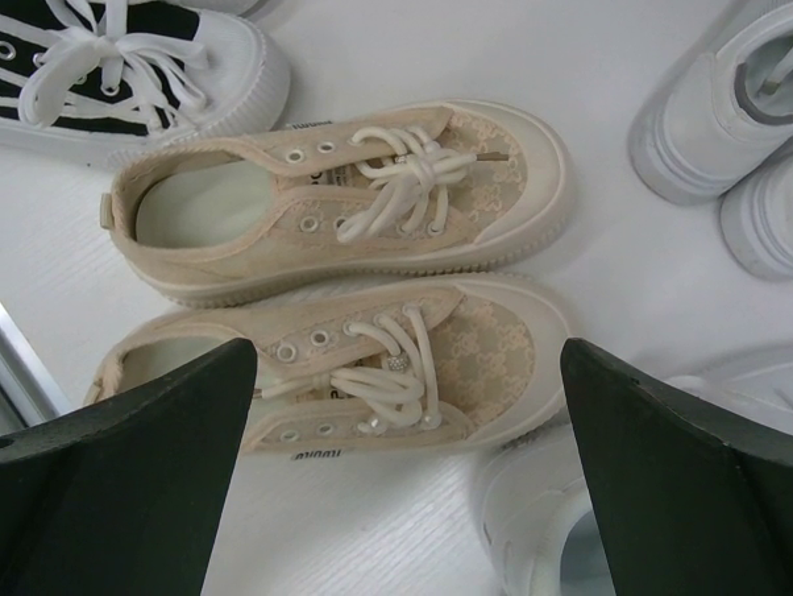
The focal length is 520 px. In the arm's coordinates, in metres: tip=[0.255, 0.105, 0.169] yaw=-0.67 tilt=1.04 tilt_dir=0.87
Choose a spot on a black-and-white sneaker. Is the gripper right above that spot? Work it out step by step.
Black-and-white sneaker: at (111, 75)
Where the gripper would land: (400, 361)
Offset right in the picture ≈ -0.151 m
Offset up in the picture ≈ 0.146 m
Picture right, in the arm's axes = (cos(yaw), sin(yaw)) = (cos(-0.67), sin(-0.67)) = (0.784, -0.621)
Picture up, in the arm's axes = (-sin(yaw), cos(yaw)) = (0.621, 0.784)
Move = offset right * picture right + offset up * picture up = -0.151 * (0.784, -0.621) + 0.146 * (0.621, 0.784) = (-0.028, 0.208) m
Goal = tip + move = (0.255, 0.105) + (-0.028, 0.208) = (0.227, 0.313) m
Length of the move = sqrt((-0.028)^2 + 0.208^2) = 0.210 m
Lined up (within 0.02 m)? 0.210 >= 0.02, so no
